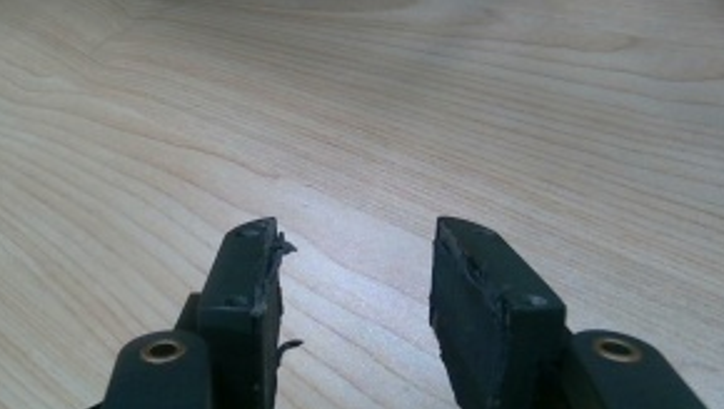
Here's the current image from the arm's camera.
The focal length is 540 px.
**How far does the surface at [650, 285] lie from the point of view of this shot? I need it in inches.**
5.7 inches

**Calculate the distance from the surface at [510, 203] to the surface at [178, 387]. I need it in inches.**
5.0 inches

**Does the surface at [178, 387] or the surface at [697, 41] sit farther from the camera?**
the surface at [697, 41]

**Estimate the distance from the camera to the surface at [370, 243]. I need it in inches.**
6.7 inches

**Checking: how far is the surface at [365, 208] from the surface at [370, 243]? I need it in inches.**
0.5 inches

**I want to know how far the surface at [123, 288] is from the camera. I need it in inches.**
7.2 inches

**Camera-to-surface at [365, 208] range? I need it in inches.**
7.0 inches

